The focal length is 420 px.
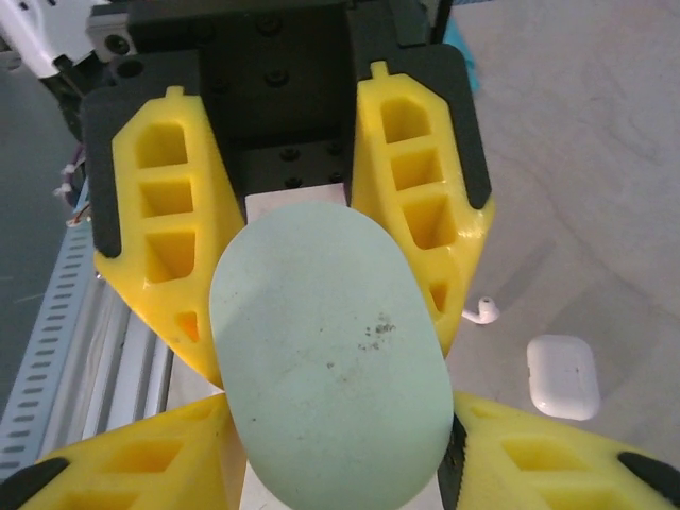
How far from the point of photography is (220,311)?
7.6 centimetres

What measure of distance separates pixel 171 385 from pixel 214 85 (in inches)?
11.25

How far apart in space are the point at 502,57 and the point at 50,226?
0.558m

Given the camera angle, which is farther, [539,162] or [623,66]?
[623,66]

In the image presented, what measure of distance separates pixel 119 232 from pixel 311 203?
1.59 inches

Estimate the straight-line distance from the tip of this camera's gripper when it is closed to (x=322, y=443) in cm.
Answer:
2.1

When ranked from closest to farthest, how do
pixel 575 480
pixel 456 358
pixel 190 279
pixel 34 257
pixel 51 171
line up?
pixel 575 480 → pixel 190 279 → pixel 456 358 → pixel 34 257 → pixel 51 171

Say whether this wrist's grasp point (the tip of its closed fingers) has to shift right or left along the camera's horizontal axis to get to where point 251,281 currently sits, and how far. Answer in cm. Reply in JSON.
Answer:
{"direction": "left", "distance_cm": 1.7}

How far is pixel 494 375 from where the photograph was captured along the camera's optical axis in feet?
1.037

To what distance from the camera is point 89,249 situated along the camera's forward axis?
413 mm

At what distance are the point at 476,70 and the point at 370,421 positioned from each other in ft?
1.733

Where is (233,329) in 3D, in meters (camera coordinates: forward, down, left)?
(0.075, 0.013, 0.018)

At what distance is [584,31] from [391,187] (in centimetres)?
60.1

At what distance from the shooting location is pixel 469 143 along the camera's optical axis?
0.090 metres

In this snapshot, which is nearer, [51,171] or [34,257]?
[34,257]

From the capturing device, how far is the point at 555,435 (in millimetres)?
69

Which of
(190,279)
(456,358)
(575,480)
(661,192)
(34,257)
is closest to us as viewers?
(575,480)

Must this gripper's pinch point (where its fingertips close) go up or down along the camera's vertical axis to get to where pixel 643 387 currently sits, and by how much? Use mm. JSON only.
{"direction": "down", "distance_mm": 60}

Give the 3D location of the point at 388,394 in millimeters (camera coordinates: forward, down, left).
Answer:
(73, 24, -9)

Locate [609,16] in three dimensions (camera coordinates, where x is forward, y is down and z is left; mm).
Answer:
(538, -312, -356)

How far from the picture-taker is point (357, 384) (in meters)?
0.073

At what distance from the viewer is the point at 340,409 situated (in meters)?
0.073

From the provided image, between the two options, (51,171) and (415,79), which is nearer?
(415,79)

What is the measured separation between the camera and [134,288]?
0.084 metres

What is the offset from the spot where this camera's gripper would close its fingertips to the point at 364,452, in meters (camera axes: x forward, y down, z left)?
(-0.021, -0.001, -0.004)

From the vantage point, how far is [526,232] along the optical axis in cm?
38.0
